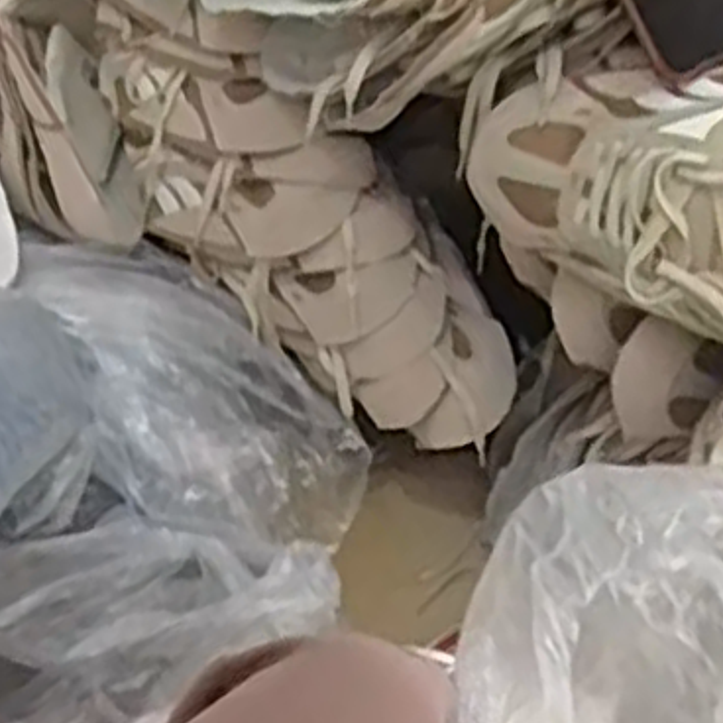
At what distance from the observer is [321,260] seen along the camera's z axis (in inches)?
33.00

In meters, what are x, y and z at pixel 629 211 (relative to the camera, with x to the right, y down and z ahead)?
(0.148, -0.083, 0.661)

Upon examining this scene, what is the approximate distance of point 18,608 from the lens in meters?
0.700

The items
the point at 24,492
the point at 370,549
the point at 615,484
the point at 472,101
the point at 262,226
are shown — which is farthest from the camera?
the point at 370,549

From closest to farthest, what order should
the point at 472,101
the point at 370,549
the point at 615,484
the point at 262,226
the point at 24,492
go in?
the point at 615,484, the point at 24,492, the point at 472,101, the point at 262,226, the point at 370,549

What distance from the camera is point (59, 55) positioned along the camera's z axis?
94.8 cm

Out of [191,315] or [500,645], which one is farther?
[191,315]

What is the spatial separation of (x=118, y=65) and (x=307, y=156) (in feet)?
0.625

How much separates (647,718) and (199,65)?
0.550 meters

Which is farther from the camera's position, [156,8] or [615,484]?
[156,8]

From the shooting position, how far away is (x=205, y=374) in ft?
2.732

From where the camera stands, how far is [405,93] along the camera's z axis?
2.423ft

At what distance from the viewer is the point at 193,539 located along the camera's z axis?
74.0cm

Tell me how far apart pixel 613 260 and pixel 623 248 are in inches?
0.60

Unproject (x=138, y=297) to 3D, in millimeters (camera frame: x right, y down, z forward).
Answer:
(-162, -46, 866)

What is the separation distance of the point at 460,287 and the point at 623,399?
17.8cm

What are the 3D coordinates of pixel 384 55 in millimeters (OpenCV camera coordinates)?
(14, -185, 722)

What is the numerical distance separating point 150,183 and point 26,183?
9.4cm

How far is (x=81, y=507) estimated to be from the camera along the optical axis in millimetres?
752

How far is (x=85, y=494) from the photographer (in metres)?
0.760

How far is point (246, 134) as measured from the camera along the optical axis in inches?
33.40

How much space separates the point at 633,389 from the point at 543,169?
15.3 centimetres

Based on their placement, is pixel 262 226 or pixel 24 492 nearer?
pixel 24 492
